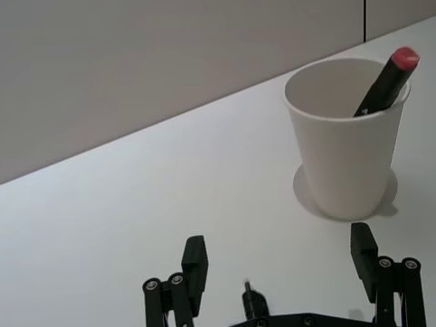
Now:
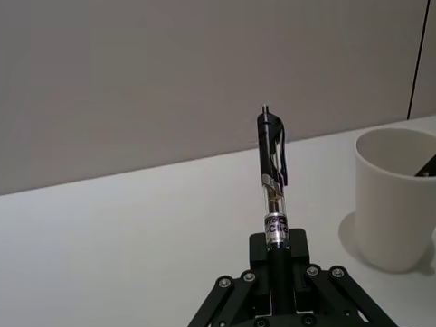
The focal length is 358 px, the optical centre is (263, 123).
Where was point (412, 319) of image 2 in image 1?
hidden
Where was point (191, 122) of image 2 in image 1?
[118, 95]
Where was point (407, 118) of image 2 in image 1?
[363, 40]
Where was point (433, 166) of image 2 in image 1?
[371, 101]
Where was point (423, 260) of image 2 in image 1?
[385, 199]
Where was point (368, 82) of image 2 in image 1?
[311, 11]
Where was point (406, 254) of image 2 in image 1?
[364, 199]
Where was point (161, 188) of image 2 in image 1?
[98, 174]
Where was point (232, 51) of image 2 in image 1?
[143, 3]
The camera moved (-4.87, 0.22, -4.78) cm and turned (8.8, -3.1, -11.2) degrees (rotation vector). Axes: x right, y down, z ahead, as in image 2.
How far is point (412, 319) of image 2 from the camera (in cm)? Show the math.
Match in image 1: hidden, so can't triangulate
Depth by eye ≈ 27.7 cm
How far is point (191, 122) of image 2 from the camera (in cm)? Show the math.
Match in image 1: (118, 95)
Lens distortion: small
Corrected for the turn = (118, 95) rotated by (-8.8, 3.1, 11.2) degrees = (143, 125)
Disparity in x = 143 − 191 = -48 px
Pixels from centre = 143 − 263 = -120 px
Depth = (focal length × move right − pixels from centre × move ahead) ÷ disparity = (358 × (-4.87) − (-120) × (-4.78)) ÷ (-48) = (-1743.46 − 573.6) ÷ (-48) = -2317.06 ÷ (-48) = 48.3 cm
